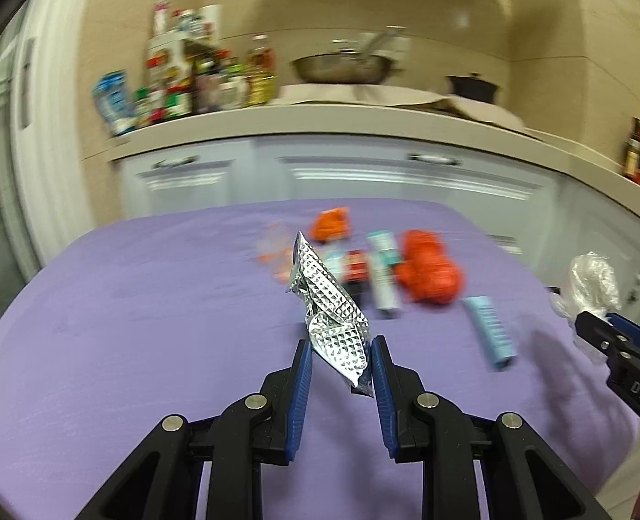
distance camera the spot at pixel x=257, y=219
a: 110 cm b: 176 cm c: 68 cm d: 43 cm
d
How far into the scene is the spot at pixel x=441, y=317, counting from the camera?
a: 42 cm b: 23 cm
b
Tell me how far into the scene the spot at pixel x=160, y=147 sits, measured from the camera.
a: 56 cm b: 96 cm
a
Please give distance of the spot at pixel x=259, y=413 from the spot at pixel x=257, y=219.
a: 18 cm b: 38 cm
b
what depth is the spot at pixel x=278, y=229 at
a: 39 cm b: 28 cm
a
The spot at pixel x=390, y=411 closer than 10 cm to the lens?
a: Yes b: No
a
